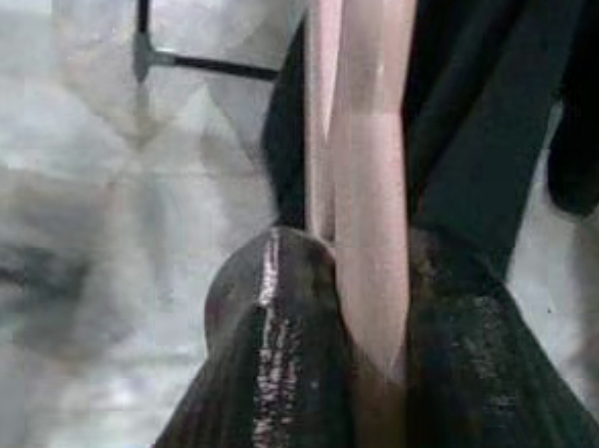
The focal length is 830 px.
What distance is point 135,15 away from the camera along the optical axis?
3.619ft

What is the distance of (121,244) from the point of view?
2.971ft

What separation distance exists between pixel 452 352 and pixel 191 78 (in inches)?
39.91

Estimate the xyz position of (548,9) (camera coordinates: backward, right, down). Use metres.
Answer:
(-0.327, 0.099, -0.086)

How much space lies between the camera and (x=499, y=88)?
0.359 meters

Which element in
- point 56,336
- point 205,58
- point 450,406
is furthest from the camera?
point 205,58

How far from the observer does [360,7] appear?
7.1 cm

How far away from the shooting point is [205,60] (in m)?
1.055

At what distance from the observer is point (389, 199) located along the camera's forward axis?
74mm

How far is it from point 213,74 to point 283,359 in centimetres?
101.4

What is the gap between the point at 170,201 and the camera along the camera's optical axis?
3.090 ft

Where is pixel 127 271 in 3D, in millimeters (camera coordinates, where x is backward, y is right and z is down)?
(-888, -185, 51)

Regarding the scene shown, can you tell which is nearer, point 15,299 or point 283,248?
point 283,248

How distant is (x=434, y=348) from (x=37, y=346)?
824 mm

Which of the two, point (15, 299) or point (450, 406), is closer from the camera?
point (450, 406)

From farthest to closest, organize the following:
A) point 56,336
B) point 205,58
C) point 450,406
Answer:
point 205,58 → point 56,336 → point 450,406

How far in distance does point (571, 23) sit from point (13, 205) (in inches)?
28.81

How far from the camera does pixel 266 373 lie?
0.215 ft

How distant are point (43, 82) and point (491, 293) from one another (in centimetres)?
102.2

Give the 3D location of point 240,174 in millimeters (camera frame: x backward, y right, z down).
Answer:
(-971, -70, -58)

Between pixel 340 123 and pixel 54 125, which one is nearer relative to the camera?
pixel 340 123

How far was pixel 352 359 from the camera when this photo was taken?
0.072m

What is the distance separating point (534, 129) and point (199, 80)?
28.74 inches
